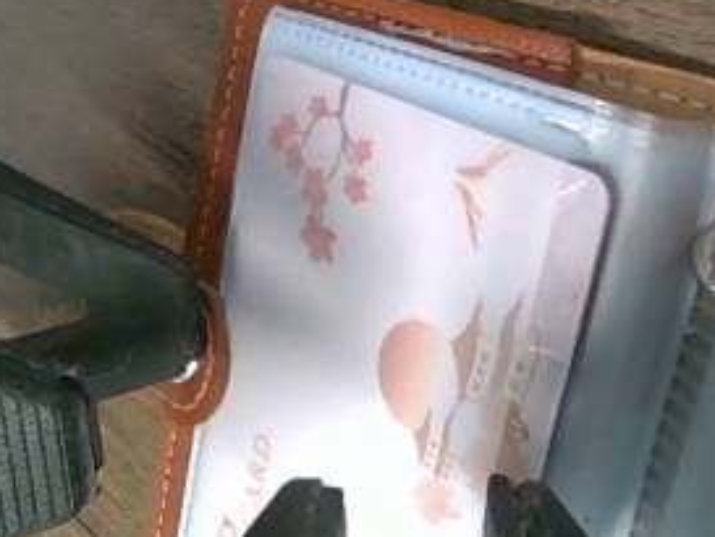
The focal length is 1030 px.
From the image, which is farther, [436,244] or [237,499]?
[237,499]

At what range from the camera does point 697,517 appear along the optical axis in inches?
3.90

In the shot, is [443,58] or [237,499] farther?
[237,499]

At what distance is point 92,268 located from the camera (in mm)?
139

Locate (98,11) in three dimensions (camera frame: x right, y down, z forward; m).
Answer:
(-0.043, -0.043, 0.170)

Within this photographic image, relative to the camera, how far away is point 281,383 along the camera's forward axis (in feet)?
0.44

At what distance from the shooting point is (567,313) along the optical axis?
100 mm

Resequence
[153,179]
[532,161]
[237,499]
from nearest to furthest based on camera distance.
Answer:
1. [532,161]
2. [237,499]
3. [153,179]

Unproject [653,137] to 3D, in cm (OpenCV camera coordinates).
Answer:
(2.8, -1.2, 9.5)

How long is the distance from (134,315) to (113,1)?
57mm

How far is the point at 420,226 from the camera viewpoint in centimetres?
11.3

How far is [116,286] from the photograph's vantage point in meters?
0.14

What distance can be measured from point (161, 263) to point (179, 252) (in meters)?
0.02

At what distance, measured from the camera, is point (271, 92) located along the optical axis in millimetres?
130

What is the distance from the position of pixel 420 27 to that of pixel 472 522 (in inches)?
2.23

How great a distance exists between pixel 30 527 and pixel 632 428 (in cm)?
6.3

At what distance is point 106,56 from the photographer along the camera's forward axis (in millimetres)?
170

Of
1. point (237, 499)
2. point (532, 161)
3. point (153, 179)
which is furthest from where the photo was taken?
point (153, 179)

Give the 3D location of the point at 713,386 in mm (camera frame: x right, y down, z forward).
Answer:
(34, 11, 97)

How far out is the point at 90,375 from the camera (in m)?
0.14
